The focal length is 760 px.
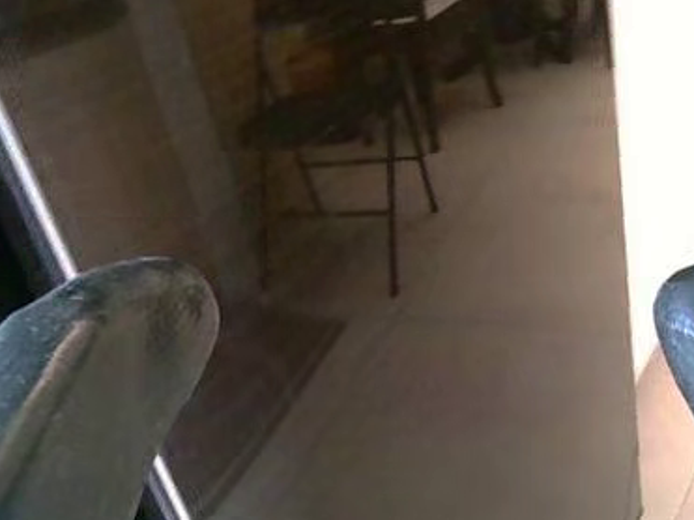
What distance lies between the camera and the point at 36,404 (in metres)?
0.065

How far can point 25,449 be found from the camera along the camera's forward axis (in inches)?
2.45

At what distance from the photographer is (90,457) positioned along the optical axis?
6.9 cm

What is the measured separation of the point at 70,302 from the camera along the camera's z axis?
8.2 centimetres
